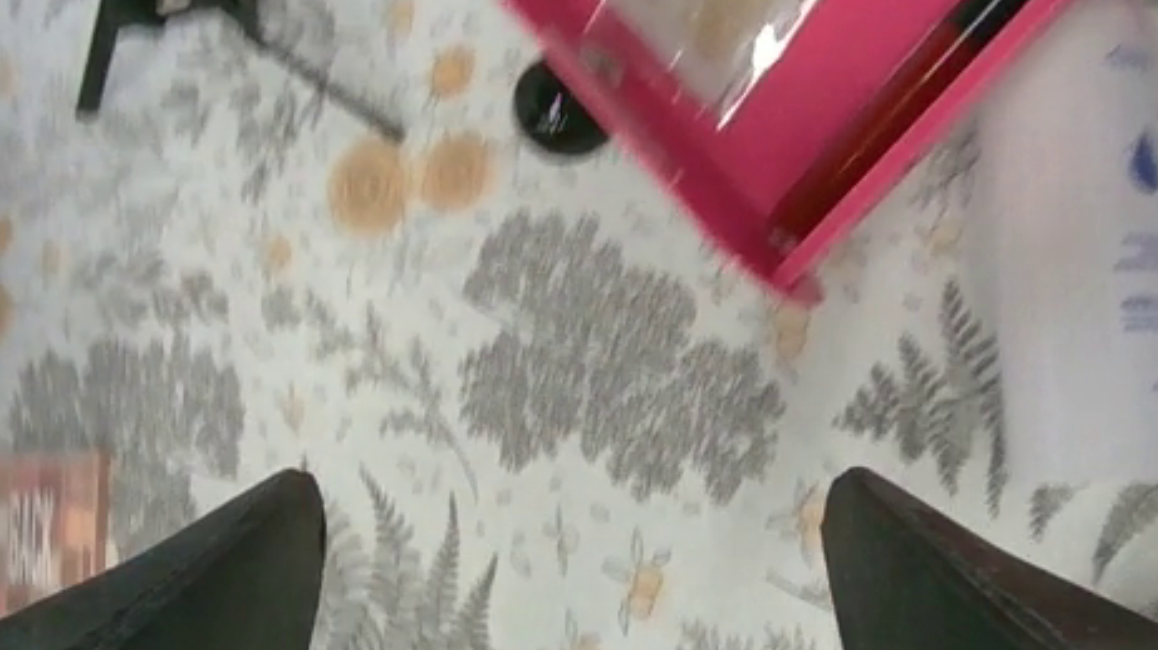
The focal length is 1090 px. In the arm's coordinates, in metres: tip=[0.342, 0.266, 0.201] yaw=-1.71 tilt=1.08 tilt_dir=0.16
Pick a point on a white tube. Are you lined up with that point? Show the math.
White tube: at (1073, 204)
Spot straight below the gripper: (897, 491)
Error right in the image ~ 0.055 m
Error up in the image ~ 0.069 m
Image right, in the arm's axes = (cos(yaw), sin(yaw)) = (cos(-1.71), sin(-1.71)) = (-0.139, -0.990)
Image up, in the arm's axes = (-sin(yaw), cos(yaw)) = (0.990, -0.139)
Move = error right * image right + error up * image up = 0.055 * (-0.139, -0.990) + 0.069 * (0.990, -0.139) = (0.061, -0.064) m
Goal = tip + move = (0.342, 0.266) + (0.061, -0.064) = (0.403, 0.202) m
Distance to move = sqrt(0.061**2 + (-0.064)**2) = 0.088 m
Lined up (within 0.02 m)? 0.088 >= 0.02, so no
